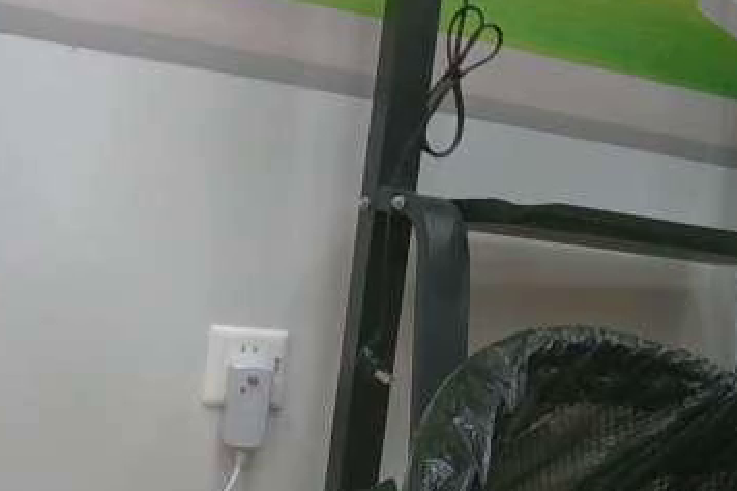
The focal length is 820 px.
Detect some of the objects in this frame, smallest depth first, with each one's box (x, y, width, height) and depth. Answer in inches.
1. white power plug: [219, 360, 56, 90], 33.2 in
2. white wall socket: [201, 325, 87, 85], 33.7 in

